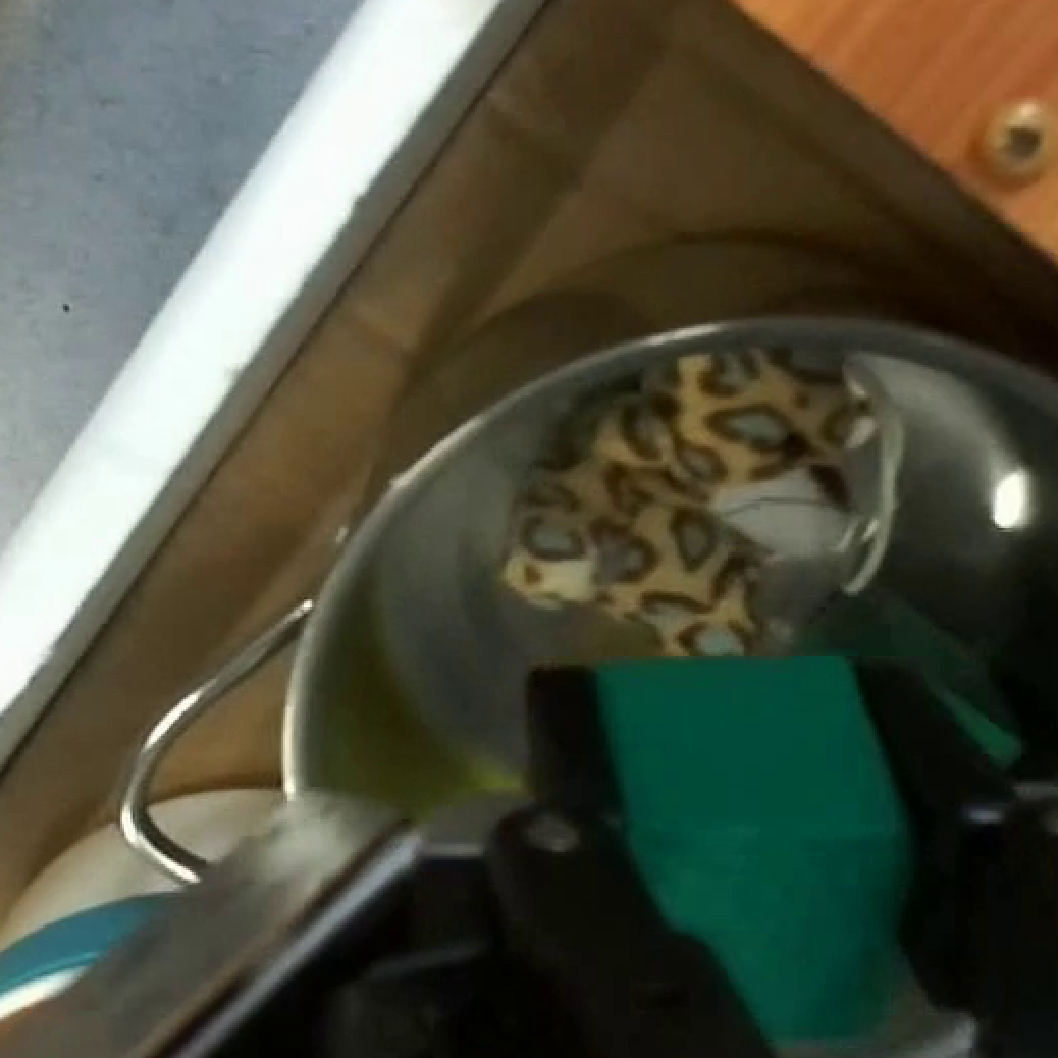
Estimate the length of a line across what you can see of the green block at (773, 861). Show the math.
Real span: about 3.9 cm
Edge pixels: (731, 659), (813, 1046)
Apparent span = sqrt((813 - 731)^2 + (1046 - 659)^2) = 396 px
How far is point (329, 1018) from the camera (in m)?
0.112
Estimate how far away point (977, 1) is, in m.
0.139
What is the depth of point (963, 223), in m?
0.234
